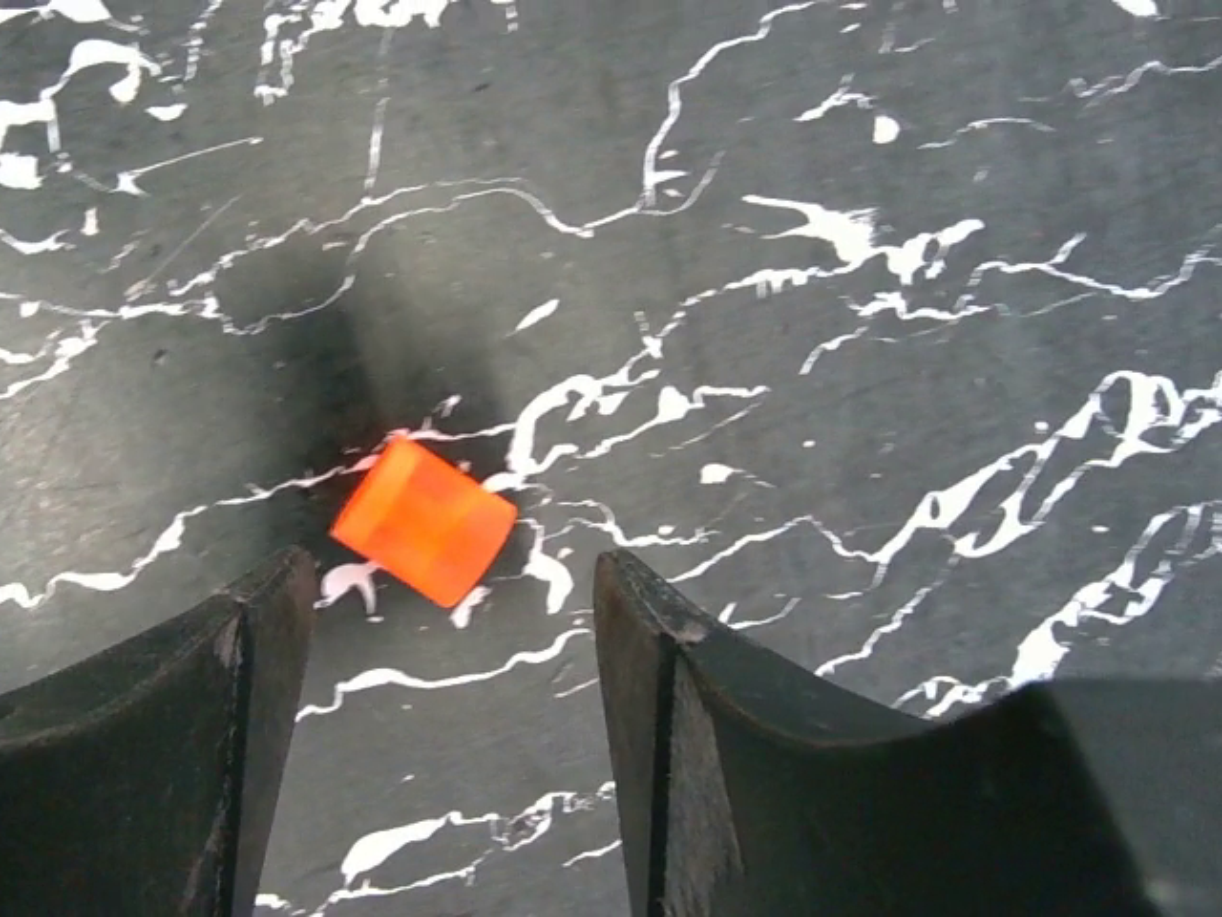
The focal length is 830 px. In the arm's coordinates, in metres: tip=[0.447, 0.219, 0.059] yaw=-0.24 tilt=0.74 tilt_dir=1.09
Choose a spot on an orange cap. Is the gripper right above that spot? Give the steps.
Orange cap: pixel (424, 520)
Where the gripper would land: (426, 532)
Gap right in the picture ~ 0.000 m
Gap up in the picture ~ 0.002 m
Picture right, in the arm's axes = (cos(yaw), sin(yaw)) = (cos(-0.24), sin(-0.24)) = (0.971, -0.238)
Picture up, in the arm's axes = (-sin(yaw), cos(yaw)) = (0.238, 0.971)
Move = gap right * picture right + gap up * picture up = 0.000 * (0.971, -0.238) + 0.002 * (0.238, 0.971) = (0.000, 0.002) m
New position = tip + move = (0.447, 0.219) + (0.000, 0.002) = (0.447, 0.221) m
Distance to move = sqrt(0.000**2 + 0.002**2) = 0.002 m
Lined up (within 0.02 m)? 0.002 < 0.02, so yes
